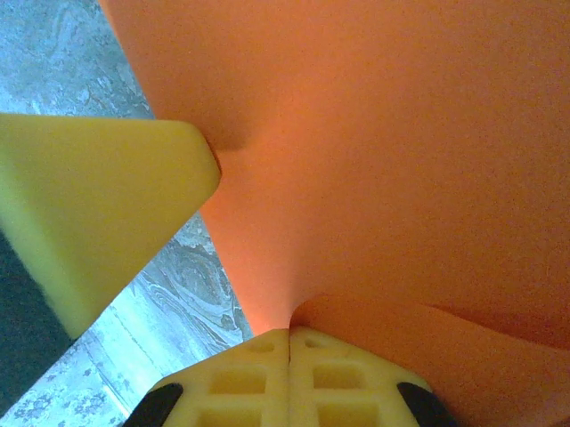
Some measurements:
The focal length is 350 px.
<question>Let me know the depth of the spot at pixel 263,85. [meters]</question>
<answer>0.066 m</answer>
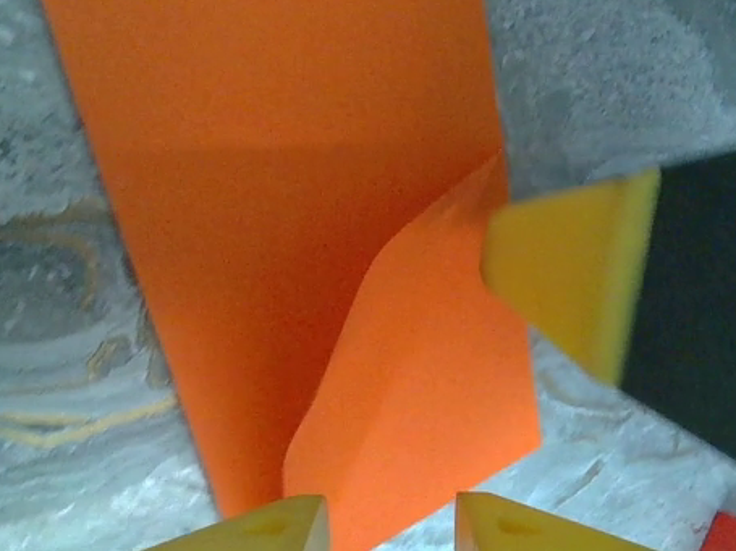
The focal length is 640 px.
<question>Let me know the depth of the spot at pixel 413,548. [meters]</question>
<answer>0.178 m</answer>
